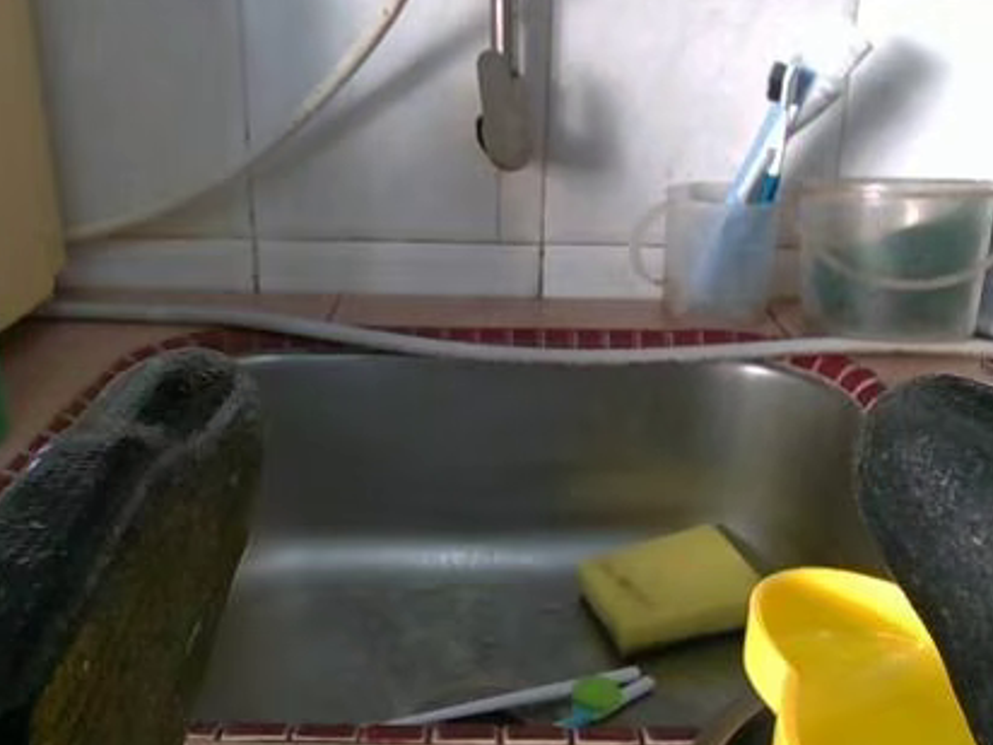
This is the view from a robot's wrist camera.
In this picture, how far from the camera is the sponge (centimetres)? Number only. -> 56.4
